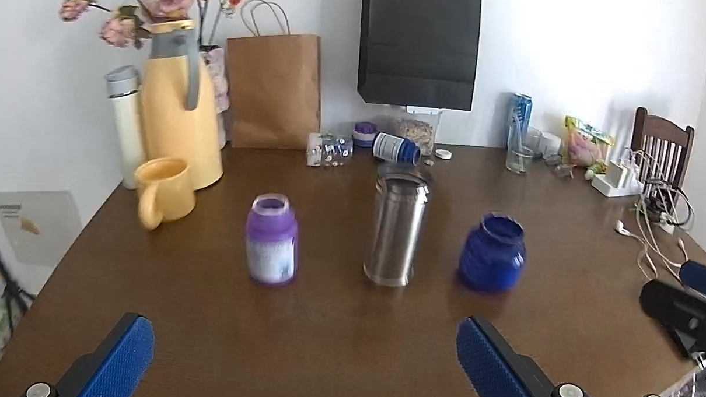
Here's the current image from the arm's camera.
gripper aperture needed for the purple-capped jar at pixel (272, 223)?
About 5.9 centimeters.
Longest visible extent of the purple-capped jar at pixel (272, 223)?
11.1 centimeters end to end.
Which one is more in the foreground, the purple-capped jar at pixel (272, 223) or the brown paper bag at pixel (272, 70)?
The purple-capped jar is closer to the camera.
